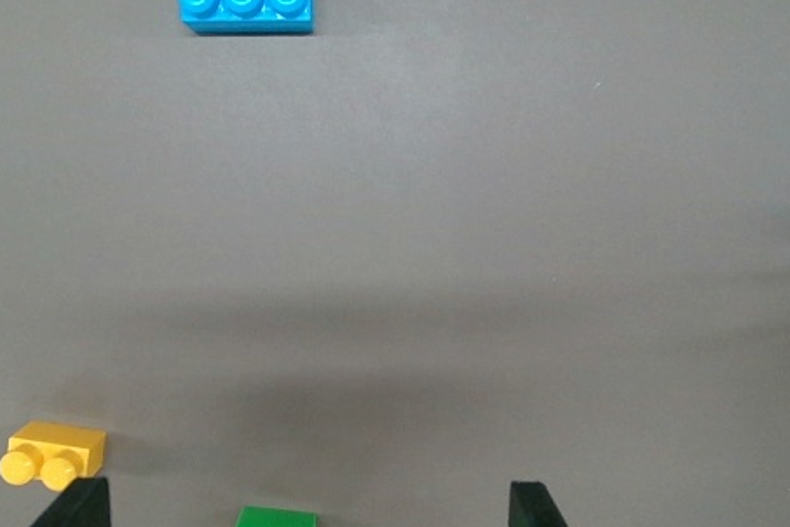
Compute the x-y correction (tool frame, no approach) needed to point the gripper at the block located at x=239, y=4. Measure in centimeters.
7.1 centimetres left, 19.8 centimetres up
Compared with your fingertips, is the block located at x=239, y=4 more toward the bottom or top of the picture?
top
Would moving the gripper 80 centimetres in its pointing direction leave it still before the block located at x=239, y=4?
no
